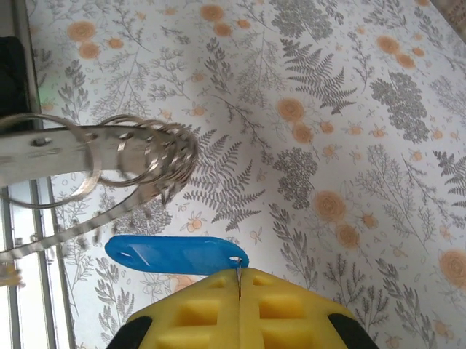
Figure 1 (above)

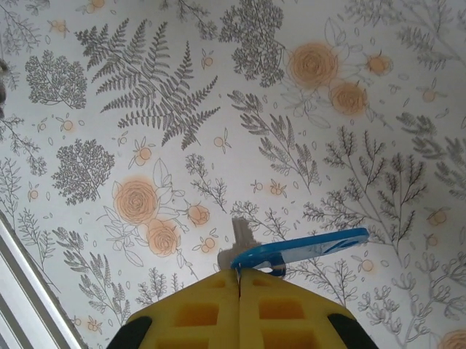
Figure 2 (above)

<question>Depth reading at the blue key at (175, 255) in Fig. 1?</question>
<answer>9.3 centimeters.</answer>
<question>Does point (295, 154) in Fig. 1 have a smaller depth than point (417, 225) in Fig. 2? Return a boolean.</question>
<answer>False</answer>
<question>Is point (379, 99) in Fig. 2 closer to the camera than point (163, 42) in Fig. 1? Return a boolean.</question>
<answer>True</answer>
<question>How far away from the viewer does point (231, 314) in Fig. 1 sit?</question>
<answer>6.4 centimeters.</answer>
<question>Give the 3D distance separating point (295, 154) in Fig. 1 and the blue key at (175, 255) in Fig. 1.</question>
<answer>31.0 centimeters.</answer>
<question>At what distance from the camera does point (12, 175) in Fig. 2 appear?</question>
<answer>26.7 centimeters.</answer>
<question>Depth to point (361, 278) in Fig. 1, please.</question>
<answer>32.8 centimeters.</answer>
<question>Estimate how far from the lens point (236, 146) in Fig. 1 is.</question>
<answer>37.5 centimeters.</answer>
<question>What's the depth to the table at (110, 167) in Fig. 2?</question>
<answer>25.7 centimeters.</answer>
